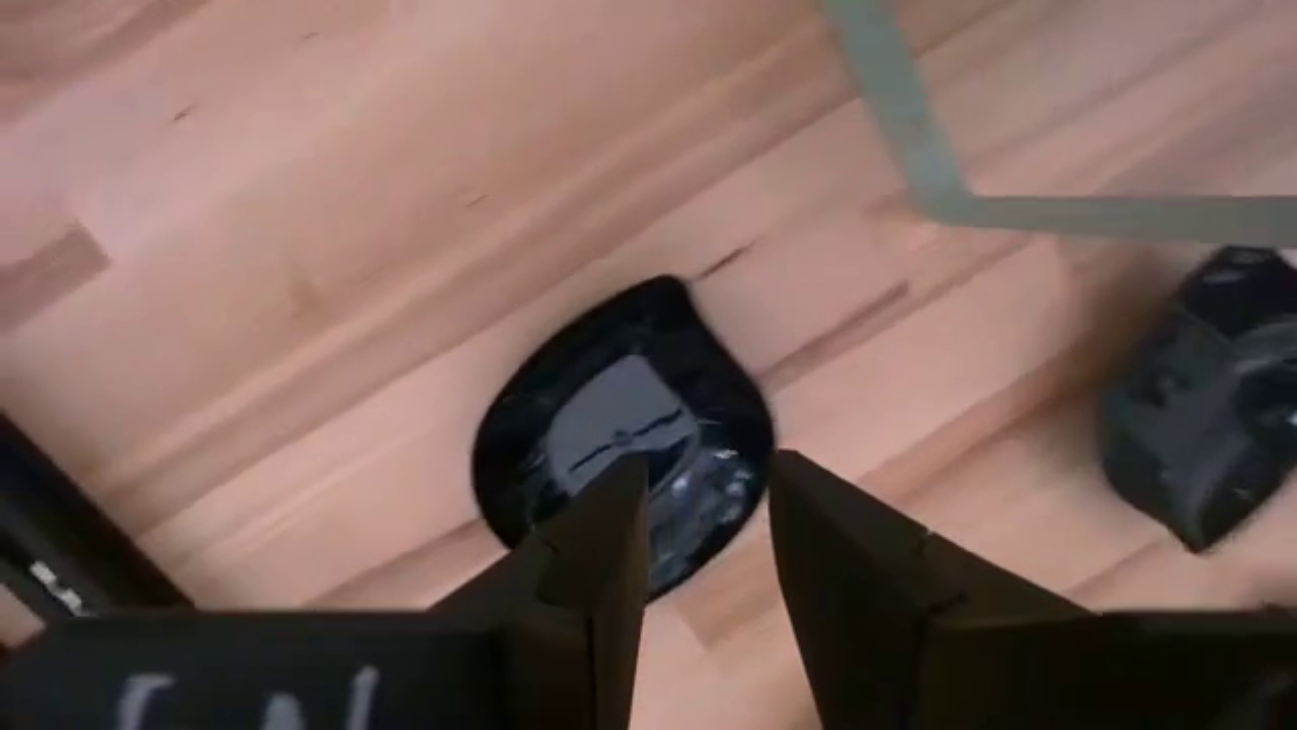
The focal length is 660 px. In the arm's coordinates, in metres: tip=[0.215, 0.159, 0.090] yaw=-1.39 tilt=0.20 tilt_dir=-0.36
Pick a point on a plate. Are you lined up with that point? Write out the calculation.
Plate: pixel (606, 406)
Spot straight below the gripper: (661, 390)
Gap right in the image ≈ -0.016 m
Gap up in the image ≈ -0.004 m
Image right, in the arm's axes = (cos(yaw), sin(yaw)) = (cos(-1.39), sin(-1.39)) = (0.180, -0.984)
Image up, in the arm's axes = (-sin(yaw), cos(yaw)) = (0.984, 0.180)
Move = gap right × image right + gap up × image up = -0.016 × (0.180, -0.984) + (-0.004) × (0.984, 0.180) = (-0.007, 0.015) m
New position = tip + move = (0.215, 0.159) + (-0.007, 0.015) = (0.208, 0.174) m
Distance to move = √((-0.007)² + 0.015²) = 0.017 m
Lined up (within 0.02 m)? 0.017 < 0.02, so yes
